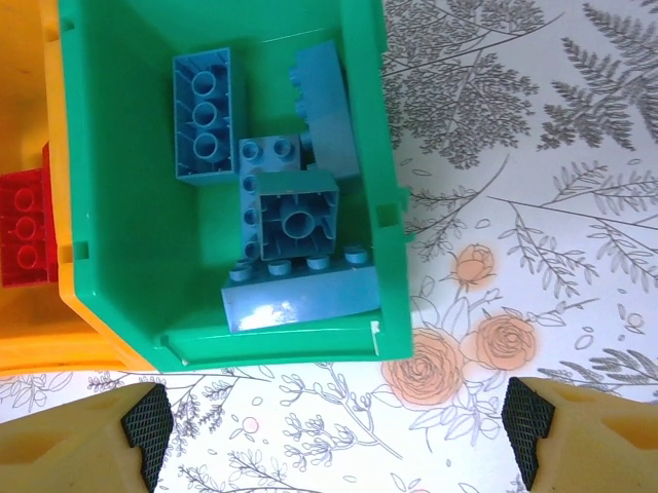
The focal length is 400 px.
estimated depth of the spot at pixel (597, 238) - 18 centimeters
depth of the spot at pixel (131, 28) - 18 centimeters
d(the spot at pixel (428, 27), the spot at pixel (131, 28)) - 14 centimeters
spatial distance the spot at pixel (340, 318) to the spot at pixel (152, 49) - 16 centimeters
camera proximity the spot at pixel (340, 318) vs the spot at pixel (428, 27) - the spot at pixel (340, 318)
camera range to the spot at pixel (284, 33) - 21 centimeters
